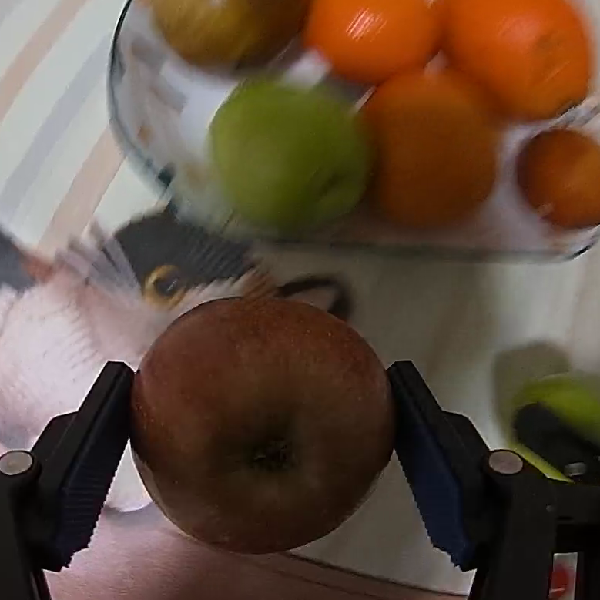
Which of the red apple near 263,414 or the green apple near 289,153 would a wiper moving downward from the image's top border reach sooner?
the green apple
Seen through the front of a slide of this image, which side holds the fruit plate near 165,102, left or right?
left
